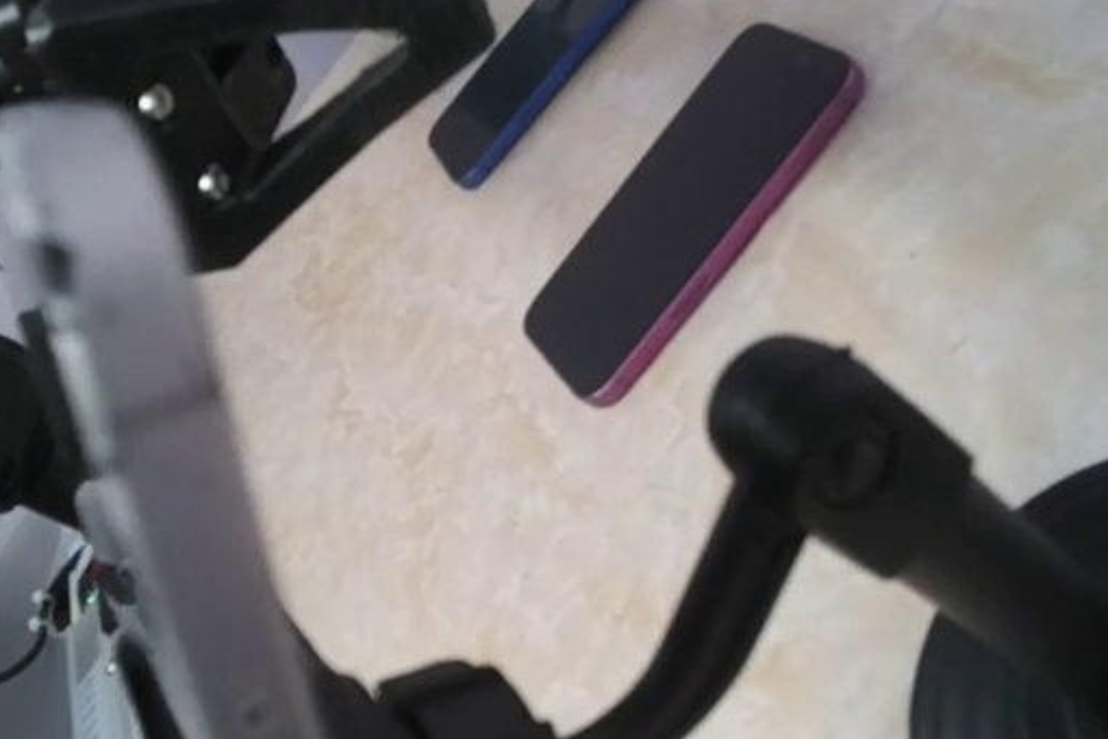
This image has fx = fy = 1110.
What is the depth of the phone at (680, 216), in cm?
38.1
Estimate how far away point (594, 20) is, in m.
0.473
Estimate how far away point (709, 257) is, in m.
0.352
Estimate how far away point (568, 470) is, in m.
0.375
